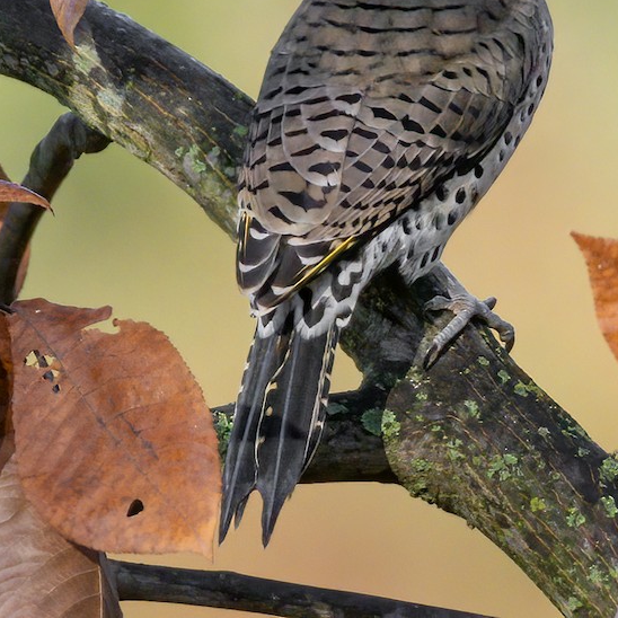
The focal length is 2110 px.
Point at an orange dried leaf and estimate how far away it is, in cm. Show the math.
Location: (113, 432)
Edge pixels: (34, 299), (183, 550)
Apparent size = √((183 − 34)² + (550 − 299)²) = 292 px
Actual size ≈ 8.8 cm
Distance from the camera = focal length × actual size / apparent size = 2110 × 8.8 / 292 = 63.6 cm
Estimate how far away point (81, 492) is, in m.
0.633
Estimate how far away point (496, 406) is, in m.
0.846
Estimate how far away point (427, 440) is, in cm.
84.1
